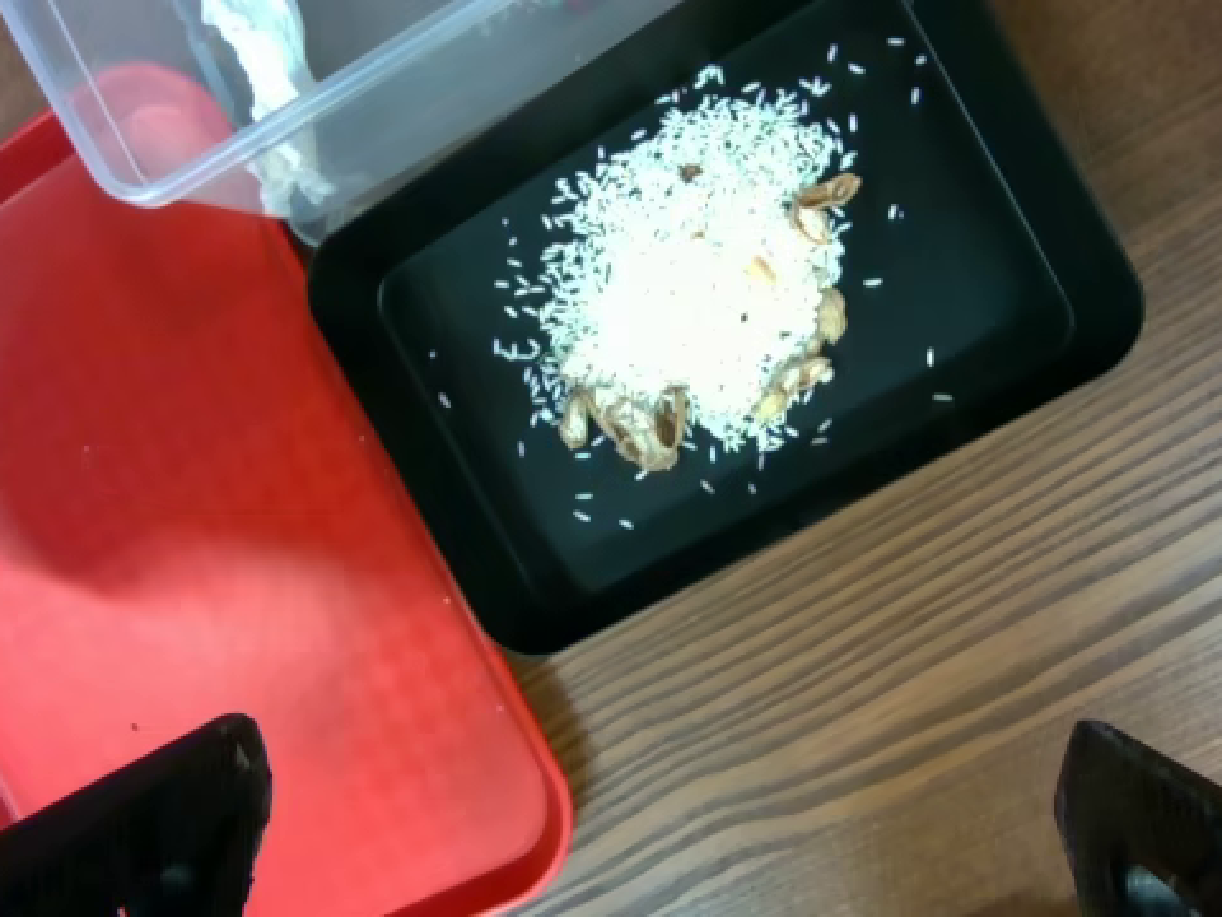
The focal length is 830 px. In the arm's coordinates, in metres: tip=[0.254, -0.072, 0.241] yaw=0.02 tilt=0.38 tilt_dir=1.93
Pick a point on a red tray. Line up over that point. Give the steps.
Red tray: pixel (146, 556)
Going straight down, the gripper lands at: (743, 496)
Error right in the picture ~ -0.283 m
Error up in the picture ~ -0.037 m
Picture right, in the arm's axes = (cos(yaw), sin(yaw)) = (cos(0.02), sin(0.02)) = (1.000, 0.020)
Picture up, in the arm's axes = (-sin(yaw), cos(yaw)) = (-0.020, 1.000)
Move = error right * picture right + error up * picture up = -0.283 * (1.000, 0.020) + (-0.037) * (-0.020, 1.000) = (-0.282, -0.043) m
New position = tip + move = (0.254, -0.072) + (-0.282, -0.043) = (-0.028, -0.115) m
Length of the move = sqrt((-0.282)**2 + (-0.043)**2) = 0.285 m
Lined up already (within 0.02 m)? 0.285 >= 0.02, so no
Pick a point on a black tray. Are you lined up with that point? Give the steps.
Black tray: pixel (1001, 263)
Going straight down, the gripper lands at: (743, 496)
Error right in the picture ~ 0.099 m
Error up in the picture ~ 0.093 m
Picture right, in the arm's axes = (cos(yaw), sin(yaw)) = (cos(0.02), sin(0.02)) = (1.000, 0.020)
Picture up, in the arm's axes = (-sin(yaw), cos(yaw)) = (-0.020, 1.000)
Move = error right * picture right + error up * picture up = 0.099 * (1.000, 0.020) + 0.093 * (-0.020, 1.000) = (0.097, 0.095) m
New position = tip + move = (0.254, -0.072) + (0.097, 0.095) = (0.351, 0.023) m
Length of the move = sqrt(0.097**2 + 0.095**2) = 0.136 m
Lined up (within 0.02 m)? 0.136 >= 0.02, so no
